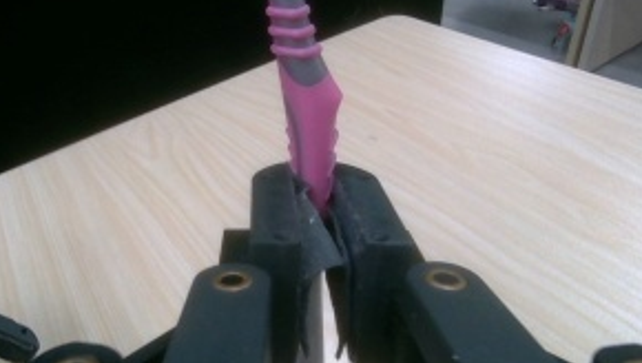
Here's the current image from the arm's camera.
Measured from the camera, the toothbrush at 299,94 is 3.5 inches away.
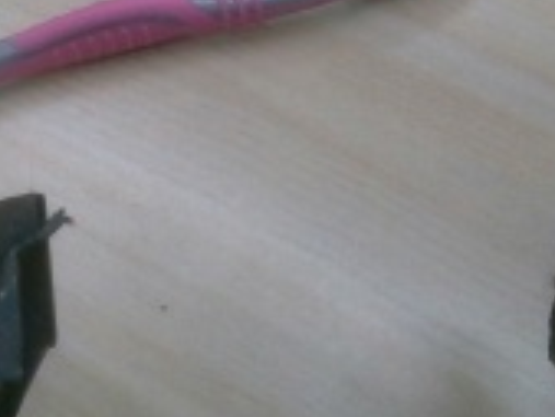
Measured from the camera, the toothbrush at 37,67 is 5.7 inches away.
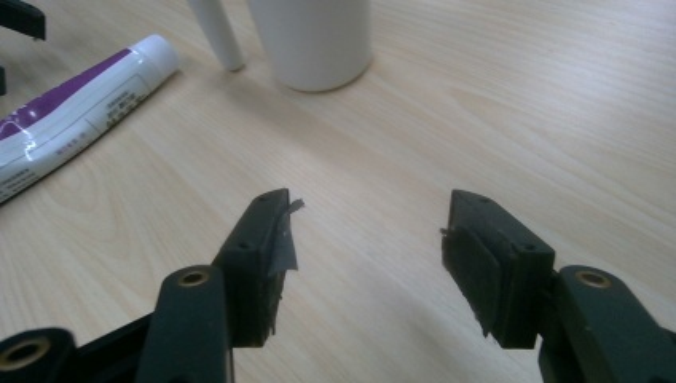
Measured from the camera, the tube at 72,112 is 8.6 inches away.
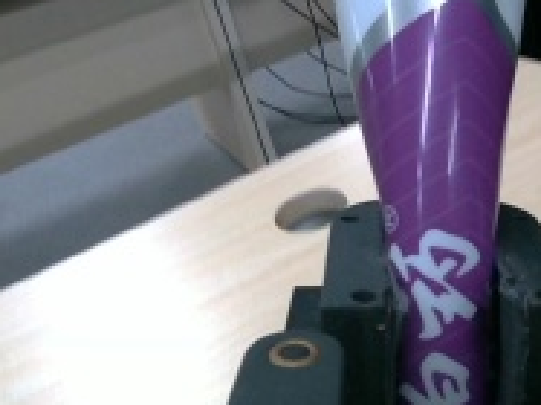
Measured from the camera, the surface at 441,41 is 3.0 inches away.
